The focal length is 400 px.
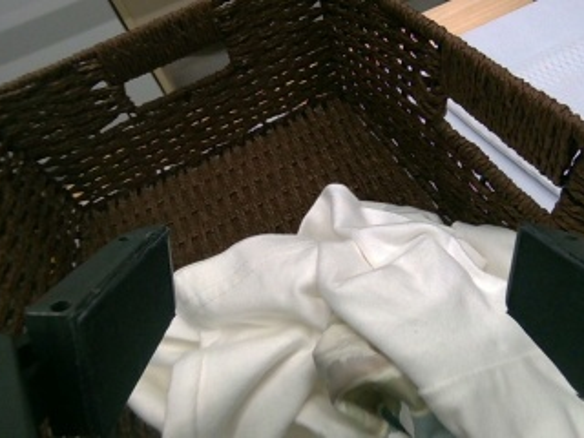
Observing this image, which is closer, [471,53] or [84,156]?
[471,53]

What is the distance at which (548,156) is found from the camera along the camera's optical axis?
15.2cm

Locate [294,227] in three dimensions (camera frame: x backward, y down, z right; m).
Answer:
(-0.282, 0.006, 0.002)

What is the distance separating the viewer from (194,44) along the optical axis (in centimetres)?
28.3

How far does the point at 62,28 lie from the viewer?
3.549ft

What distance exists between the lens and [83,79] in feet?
0.898

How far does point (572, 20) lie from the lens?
0.347 metres

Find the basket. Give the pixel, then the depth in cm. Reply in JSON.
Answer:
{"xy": [214, 146], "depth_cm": 34.0}

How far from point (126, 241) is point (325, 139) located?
256 millimetres

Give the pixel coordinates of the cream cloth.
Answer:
(387, 300)

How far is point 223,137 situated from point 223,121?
0.049ft

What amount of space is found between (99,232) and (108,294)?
28.5 cm

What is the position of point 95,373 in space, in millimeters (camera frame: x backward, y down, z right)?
(-61, 24, -30)

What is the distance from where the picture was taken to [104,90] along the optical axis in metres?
0.283

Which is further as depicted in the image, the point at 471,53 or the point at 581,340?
the point at 471,53

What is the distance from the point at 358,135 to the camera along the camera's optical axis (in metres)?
0.318

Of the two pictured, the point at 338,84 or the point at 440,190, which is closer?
the point at 440,190

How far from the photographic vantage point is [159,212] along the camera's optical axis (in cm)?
32.1

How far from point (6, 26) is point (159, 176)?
3.380ft
